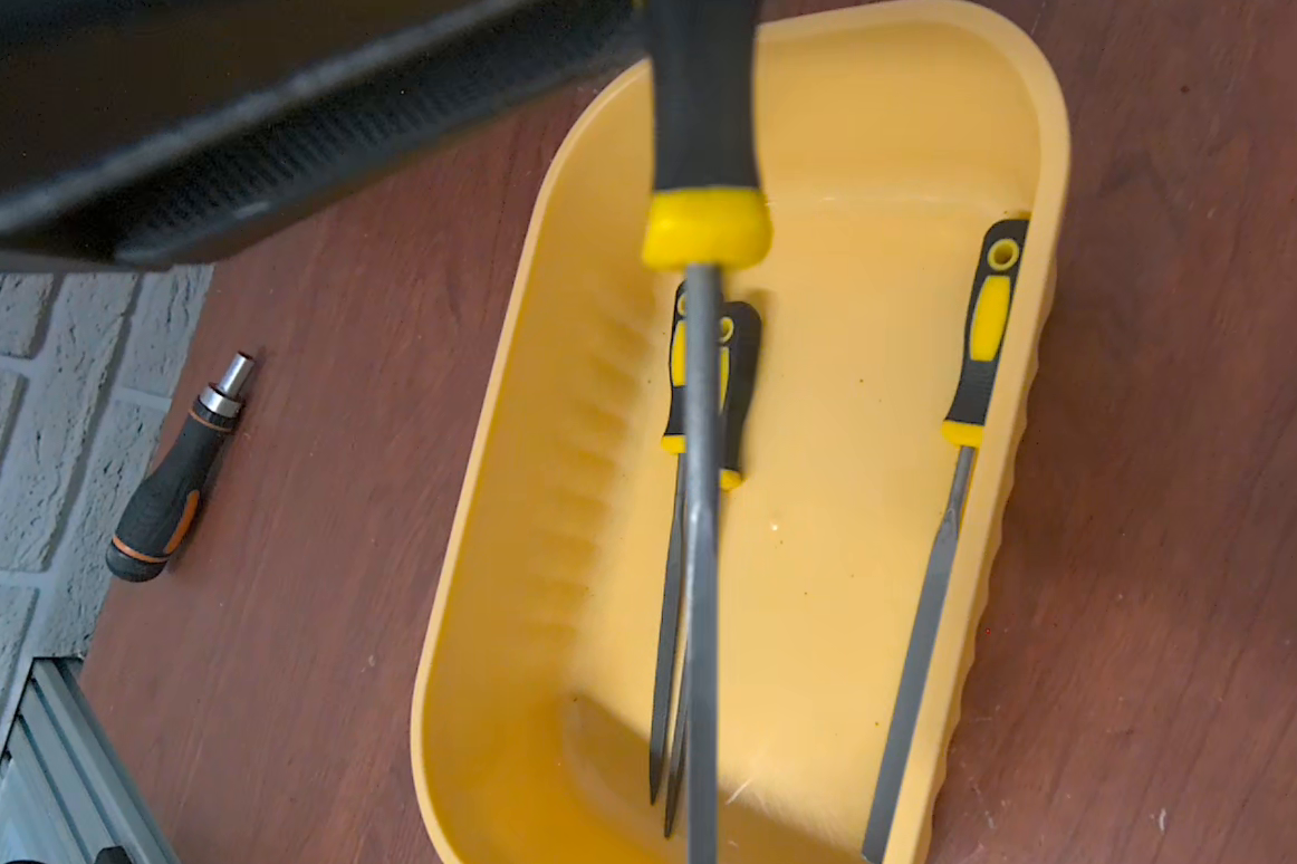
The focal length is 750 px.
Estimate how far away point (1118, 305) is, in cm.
20.6
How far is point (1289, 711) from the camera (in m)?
0.17
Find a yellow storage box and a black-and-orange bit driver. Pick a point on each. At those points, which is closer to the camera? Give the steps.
Yellow storage box: pixel (1046, 133), depth ≈ 16.1 cm
Black-and-orange bit driver: pixel (169, 479), depth ≈ 47.0 cm
Comparison: 16.1 < 47.0
Closer: yellow storage box
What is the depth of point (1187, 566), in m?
0.19
